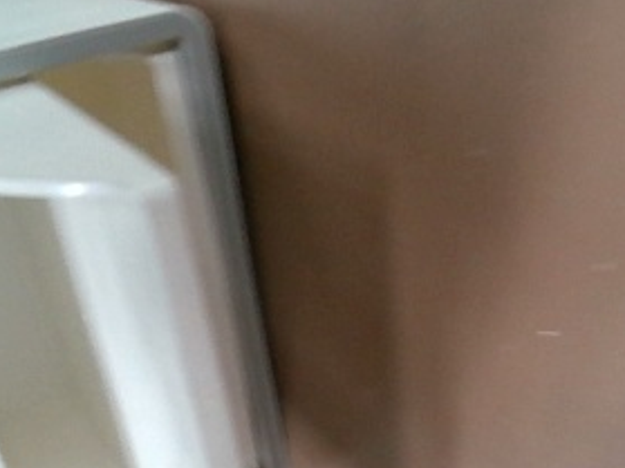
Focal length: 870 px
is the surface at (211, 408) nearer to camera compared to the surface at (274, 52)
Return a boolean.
true
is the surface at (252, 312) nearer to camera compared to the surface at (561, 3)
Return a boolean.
false
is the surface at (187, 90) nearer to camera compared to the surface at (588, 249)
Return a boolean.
false
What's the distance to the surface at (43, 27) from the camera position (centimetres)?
38.8
